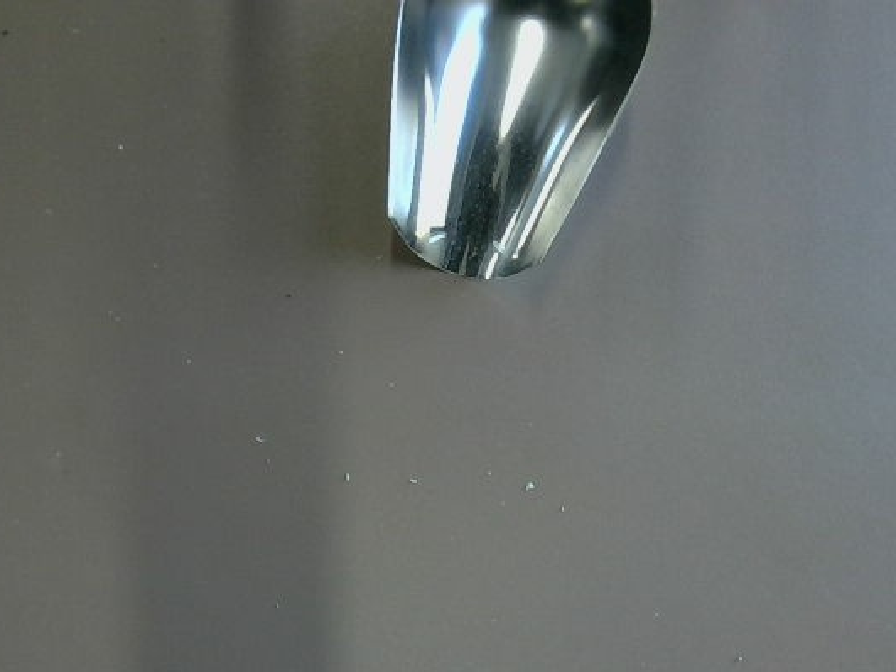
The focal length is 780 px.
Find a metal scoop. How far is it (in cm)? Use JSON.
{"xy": [510, 88], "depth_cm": 31.7}
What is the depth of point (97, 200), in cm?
34.1
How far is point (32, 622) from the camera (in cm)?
34.9
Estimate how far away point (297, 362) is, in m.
0.34
